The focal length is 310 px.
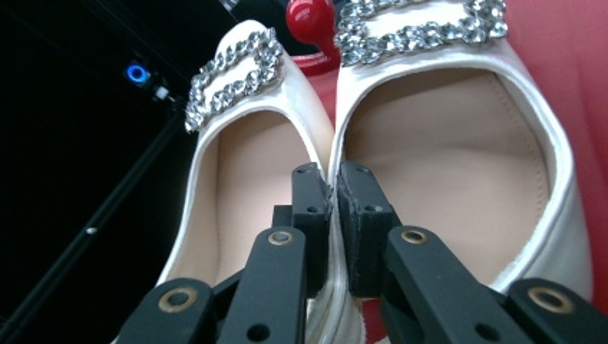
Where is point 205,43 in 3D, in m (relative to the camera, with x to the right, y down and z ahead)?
(-0.388, -0.510, 1.236)

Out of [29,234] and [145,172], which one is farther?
[145,172]

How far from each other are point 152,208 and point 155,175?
0.377 feet

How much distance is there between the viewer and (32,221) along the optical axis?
2.801 feet

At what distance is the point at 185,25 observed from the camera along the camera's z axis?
3.842 feet

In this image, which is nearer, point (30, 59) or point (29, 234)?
point (29, 234)

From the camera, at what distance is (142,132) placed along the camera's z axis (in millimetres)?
1113

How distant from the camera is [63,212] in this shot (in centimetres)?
90.4

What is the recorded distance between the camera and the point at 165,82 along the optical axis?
1.202 m

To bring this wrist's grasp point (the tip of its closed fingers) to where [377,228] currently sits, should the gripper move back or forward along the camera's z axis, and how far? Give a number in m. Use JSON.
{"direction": "back", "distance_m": 0.037}

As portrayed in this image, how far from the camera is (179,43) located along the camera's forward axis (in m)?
1.219

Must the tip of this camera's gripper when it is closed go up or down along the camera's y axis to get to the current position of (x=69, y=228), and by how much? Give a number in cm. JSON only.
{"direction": "down", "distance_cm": 16.0}

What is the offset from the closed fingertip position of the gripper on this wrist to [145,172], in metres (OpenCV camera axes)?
(-0.548, -0.003, 0.949)

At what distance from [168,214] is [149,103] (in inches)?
16.38

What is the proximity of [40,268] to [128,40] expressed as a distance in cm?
78.7

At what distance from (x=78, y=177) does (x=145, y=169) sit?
190 mm

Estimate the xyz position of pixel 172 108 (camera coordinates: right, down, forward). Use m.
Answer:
(-0.503, -0.245, 1.197)

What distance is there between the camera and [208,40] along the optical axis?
122.2cm

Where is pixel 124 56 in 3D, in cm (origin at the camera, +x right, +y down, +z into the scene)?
(-64.4, -41.4, 111.3)

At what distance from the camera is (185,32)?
119.9 cm

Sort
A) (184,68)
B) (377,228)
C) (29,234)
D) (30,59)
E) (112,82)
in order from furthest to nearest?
(184,68)
(112,82)
(30,59)
(29,234)
(377,228)

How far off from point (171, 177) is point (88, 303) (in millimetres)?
454

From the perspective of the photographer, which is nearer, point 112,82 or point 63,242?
point 63,242

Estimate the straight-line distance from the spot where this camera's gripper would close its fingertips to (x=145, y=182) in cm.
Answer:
109.5

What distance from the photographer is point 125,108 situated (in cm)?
109.7

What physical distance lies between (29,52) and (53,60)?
0.189ft

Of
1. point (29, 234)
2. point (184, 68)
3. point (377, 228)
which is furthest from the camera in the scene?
point (184, 68)
